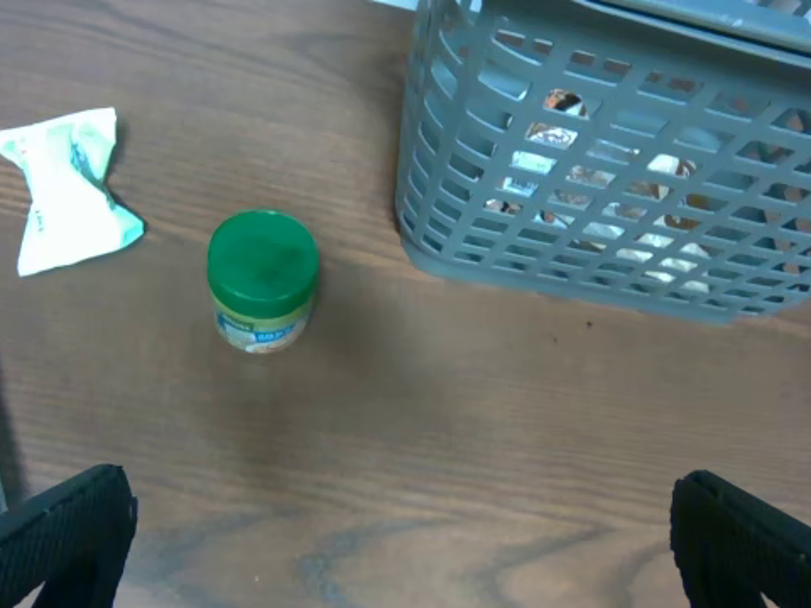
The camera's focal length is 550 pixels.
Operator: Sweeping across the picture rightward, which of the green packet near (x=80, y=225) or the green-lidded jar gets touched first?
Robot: The green packet.
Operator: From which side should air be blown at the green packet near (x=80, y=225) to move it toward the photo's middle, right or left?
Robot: Left.
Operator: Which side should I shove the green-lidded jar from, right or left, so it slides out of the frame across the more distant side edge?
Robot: Left.
